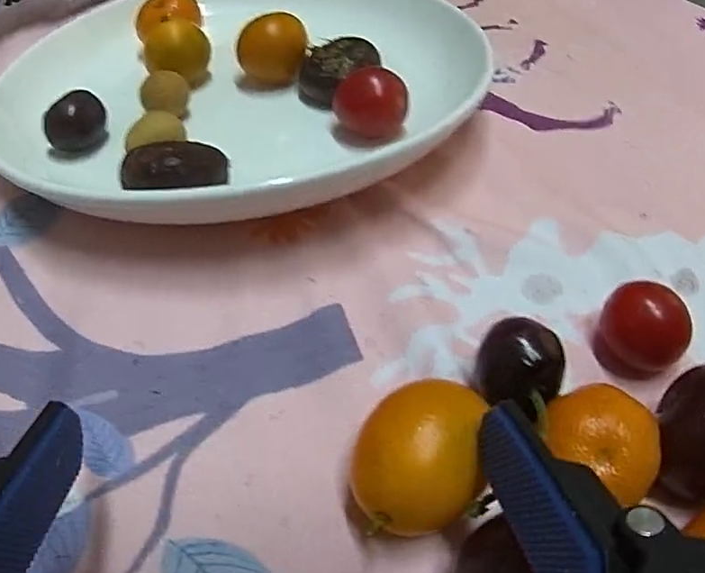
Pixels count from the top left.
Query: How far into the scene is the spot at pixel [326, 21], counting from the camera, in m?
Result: 0.321 meters
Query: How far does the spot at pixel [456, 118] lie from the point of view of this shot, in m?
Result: 0.195 meters
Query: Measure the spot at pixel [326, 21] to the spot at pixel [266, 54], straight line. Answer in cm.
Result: 9.2 centimeters
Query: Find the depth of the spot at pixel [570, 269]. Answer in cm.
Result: 19.9 centimeters
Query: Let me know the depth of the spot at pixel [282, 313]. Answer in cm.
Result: 18.2 centimeters
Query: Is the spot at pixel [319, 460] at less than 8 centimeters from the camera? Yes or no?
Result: No
